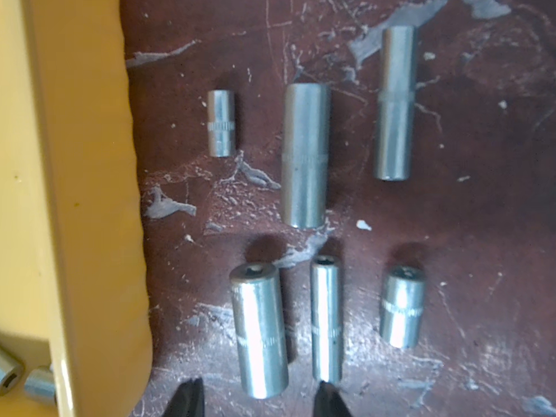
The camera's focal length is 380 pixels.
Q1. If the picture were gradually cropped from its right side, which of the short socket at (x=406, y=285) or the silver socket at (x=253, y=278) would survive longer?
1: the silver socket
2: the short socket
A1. 1

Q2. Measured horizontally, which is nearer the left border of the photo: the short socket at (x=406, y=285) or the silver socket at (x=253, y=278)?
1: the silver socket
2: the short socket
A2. 1

